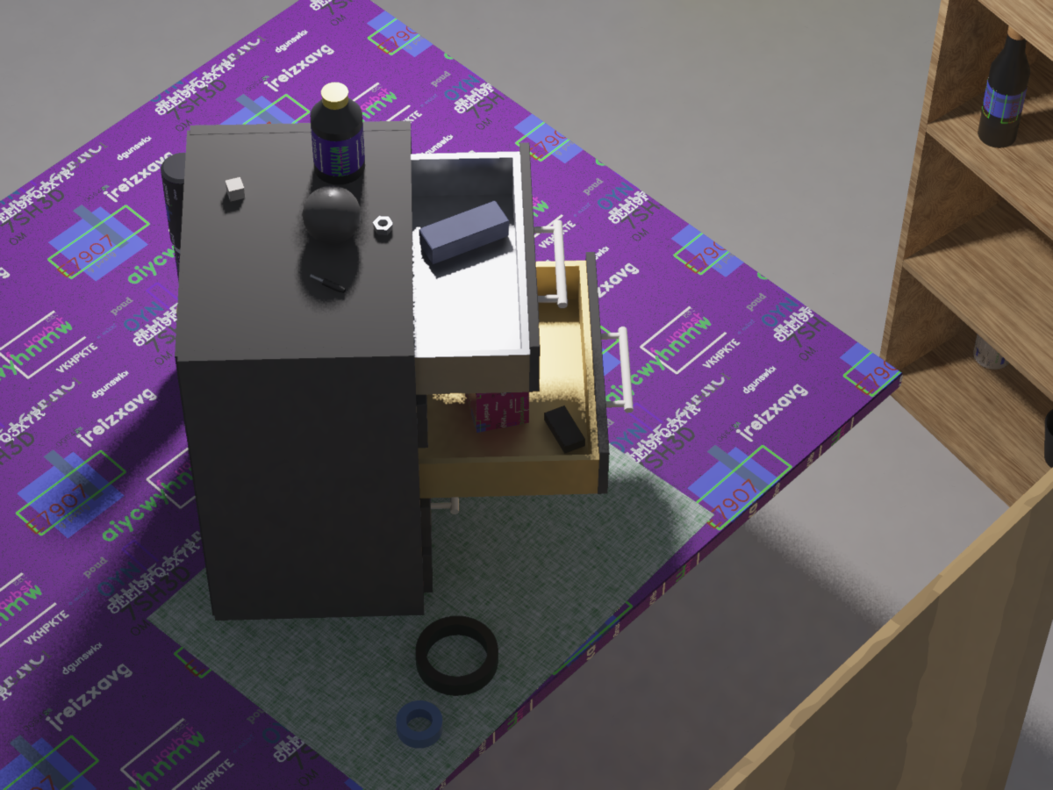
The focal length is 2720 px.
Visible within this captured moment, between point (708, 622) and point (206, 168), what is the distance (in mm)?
1519

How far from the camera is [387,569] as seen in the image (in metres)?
3.340

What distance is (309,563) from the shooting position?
3324 millimetres

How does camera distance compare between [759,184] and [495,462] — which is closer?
[495,462]

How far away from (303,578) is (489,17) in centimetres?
215.5

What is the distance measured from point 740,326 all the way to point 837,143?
1429 millimetres

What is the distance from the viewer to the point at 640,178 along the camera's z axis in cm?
500.9

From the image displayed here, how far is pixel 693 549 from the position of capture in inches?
137.32

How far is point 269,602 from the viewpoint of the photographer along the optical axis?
3.387 m

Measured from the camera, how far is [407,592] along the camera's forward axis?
11.095 feet

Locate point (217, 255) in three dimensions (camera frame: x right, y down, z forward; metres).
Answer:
(-0.353, -0.159, 3.109)

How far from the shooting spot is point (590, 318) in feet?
10.955

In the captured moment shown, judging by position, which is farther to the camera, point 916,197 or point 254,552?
point 916,197

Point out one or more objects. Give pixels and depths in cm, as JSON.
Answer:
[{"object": "ball", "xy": [331, 214], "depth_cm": 307.1}]

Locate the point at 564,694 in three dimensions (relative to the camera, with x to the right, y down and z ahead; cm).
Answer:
(6.0, 47.5, 431.4)

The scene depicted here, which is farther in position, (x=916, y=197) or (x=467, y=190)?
(x=916, y=197)

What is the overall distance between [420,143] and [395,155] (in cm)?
72.6

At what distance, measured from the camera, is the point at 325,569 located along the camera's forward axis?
3335mm
